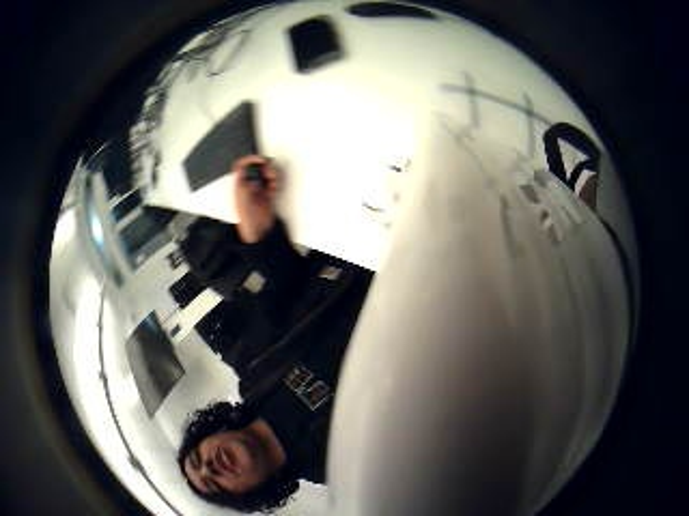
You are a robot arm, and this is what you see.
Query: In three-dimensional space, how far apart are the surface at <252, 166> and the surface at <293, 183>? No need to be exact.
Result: 7 centimeters
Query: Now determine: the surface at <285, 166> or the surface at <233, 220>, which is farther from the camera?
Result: the surface at <233, 220>
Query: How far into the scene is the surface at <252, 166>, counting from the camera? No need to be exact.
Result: 17 centimeters
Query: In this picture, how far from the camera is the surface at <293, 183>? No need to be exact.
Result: 22 centimeters
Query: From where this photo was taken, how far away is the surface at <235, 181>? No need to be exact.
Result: 18 centimeters
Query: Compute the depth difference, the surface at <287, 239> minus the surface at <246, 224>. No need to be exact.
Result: 7 centimeters
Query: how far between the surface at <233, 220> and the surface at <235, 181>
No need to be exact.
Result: 20 centimeters
